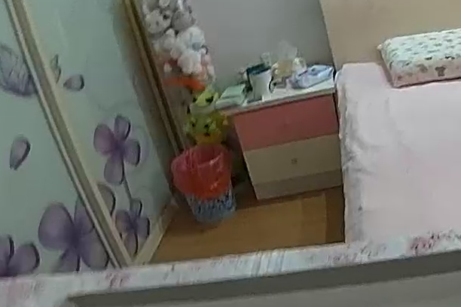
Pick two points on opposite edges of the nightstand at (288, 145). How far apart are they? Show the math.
Real size ≈ 46.0 cm
Edges: (279, 89), (297, 192)
Apparent size = √((297 - 279)² + (192 - 89)²) = 105 px
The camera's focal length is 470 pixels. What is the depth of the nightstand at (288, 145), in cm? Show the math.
Depth = focal length × real size / apparent size = 470 × 46.0 / 105 = 205.9 cm
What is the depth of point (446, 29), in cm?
189.1
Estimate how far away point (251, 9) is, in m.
2.013
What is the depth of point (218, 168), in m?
1.973
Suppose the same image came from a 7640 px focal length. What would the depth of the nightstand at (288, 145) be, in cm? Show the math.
Depth = focal length × real size / apparent size = 7640 × 46.0 / 105 = 3347.0 cm
